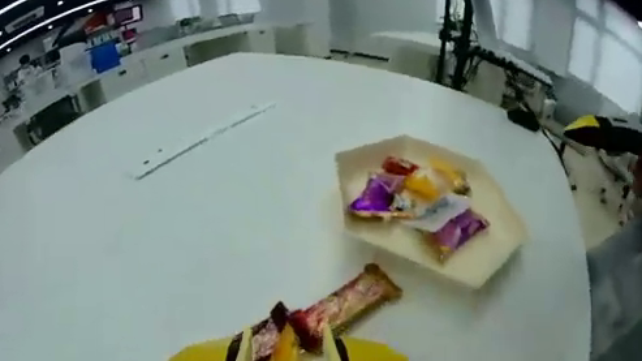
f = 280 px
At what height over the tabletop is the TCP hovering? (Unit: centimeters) 6.3cm.
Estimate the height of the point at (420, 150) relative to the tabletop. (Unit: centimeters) 2.3cm.
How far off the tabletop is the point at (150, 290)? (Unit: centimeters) 0.0cm.
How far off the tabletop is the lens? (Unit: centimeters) 18.6cm.
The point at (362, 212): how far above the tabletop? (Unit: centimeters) 1.5cm.
